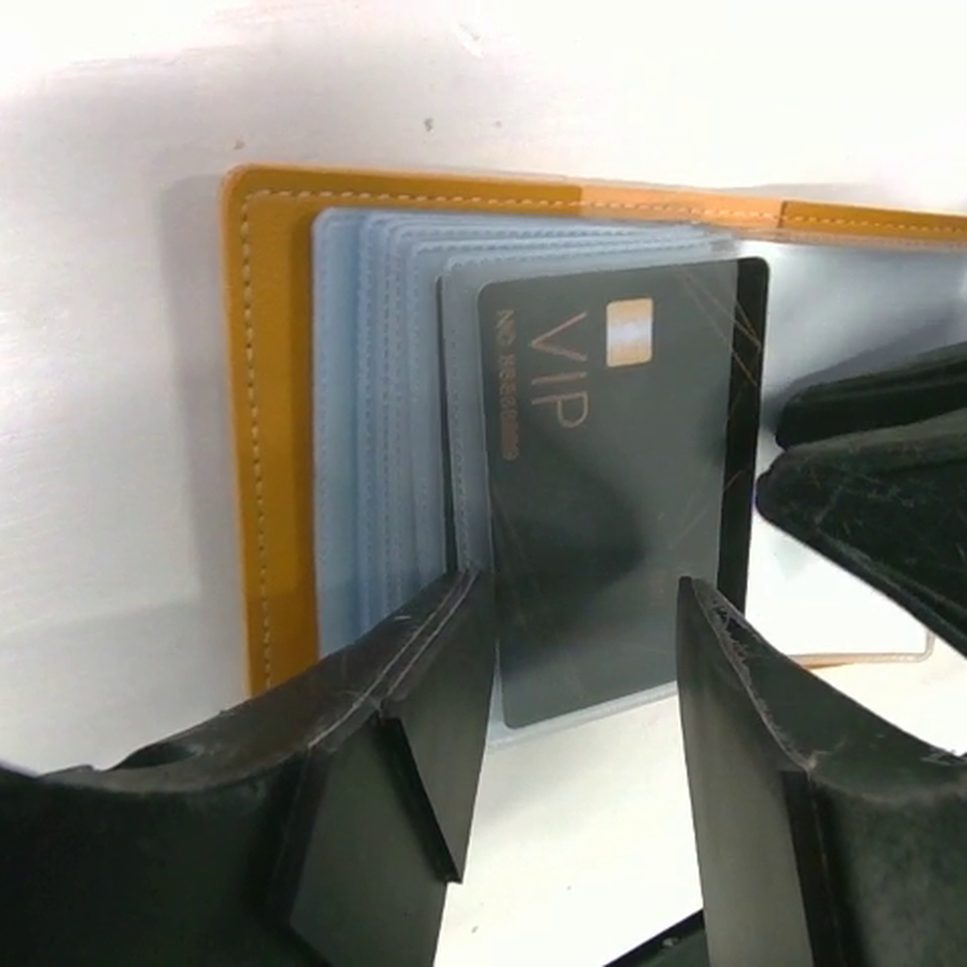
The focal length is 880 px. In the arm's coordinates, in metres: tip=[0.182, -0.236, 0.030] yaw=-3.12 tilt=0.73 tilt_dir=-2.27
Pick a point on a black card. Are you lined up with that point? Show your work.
Black card: at (623, 351)
Going straight down, the gripper lands at: (551, 565)
Error right in the picture ≈ 0.014 m
Error up in the picture ≈ 0.038 m
Picture right, in the arm's axes = (cos(yaw), sin(yaw)) = (cos(-3.12), sin(-3.12)) = (-1.000, -0.022)
Picture up, in the arm's axes = (-sin(yaw), cos(yaw)) = (0.022, -1.000)
Move = error right · picture right + error up · picture up = 0.014 · (-1.000, -0.022) + 0.038 · (0.022, -1.000) = (-0.013, -0.038) m
New position = tip + move = (0.182, -0.236) + (-0.013, -0.038) = (0.169, -0.274) m
Length of the move = √((-0.013)² + (-0.038)²) = 0.040 m
Lined up (within 0.02 m)? 0.040 ≥ 0.02, so no
